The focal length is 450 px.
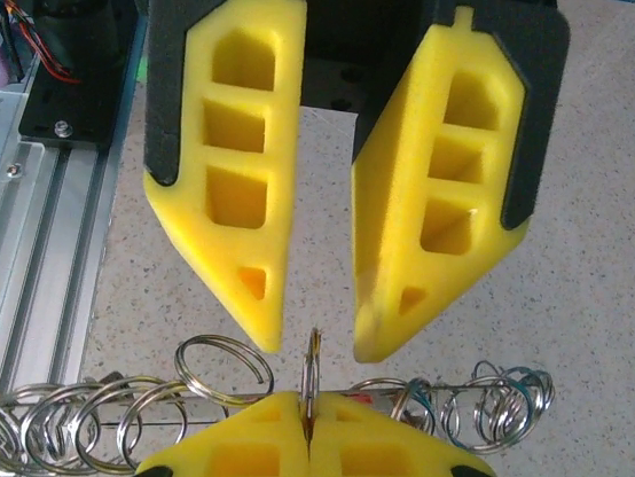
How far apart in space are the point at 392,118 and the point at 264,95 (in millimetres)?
29

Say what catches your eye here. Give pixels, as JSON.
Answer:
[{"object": "small metal ring", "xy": [311, 354]}, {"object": "keyring", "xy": [216, 389]}]

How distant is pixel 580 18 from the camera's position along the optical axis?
0.615 m

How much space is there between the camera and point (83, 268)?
1.053ft

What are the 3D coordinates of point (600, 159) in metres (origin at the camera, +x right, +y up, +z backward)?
(0.304, 0.084, -0.491)

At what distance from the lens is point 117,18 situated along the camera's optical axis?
41.8 cm

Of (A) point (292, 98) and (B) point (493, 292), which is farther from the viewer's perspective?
(B) point (493, 292)

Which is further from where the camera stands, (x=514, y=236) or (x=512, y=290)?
(x=512, y=290)

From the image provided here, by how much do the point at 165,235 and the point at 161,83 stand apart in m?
0.288

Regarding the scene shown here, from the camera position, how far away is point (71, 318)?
303 mm

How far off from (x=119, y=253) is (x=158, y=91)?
0.944 feet

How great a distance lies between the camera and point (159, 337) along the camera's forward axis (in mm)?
310

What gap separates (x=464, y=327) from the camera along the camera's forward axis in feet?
1.194

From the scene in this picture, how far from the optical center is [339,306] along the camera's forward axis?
350 mm

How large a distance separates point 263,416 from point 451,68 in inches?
2.77

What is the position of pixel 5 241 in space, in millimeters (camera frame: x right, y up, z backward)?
(-228, -2, -318)

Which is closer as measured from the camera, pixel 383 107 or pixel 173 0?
pixel 173 0

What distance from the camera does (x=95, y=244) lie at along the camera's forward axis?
1.087ft
